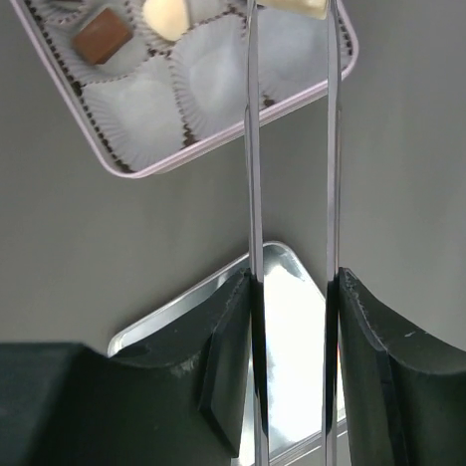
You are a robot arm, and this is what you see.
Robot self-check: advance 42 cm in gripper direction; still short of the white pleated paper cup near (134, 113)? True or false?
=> False
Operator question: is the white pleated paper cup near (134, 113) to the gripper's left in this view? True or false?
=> True
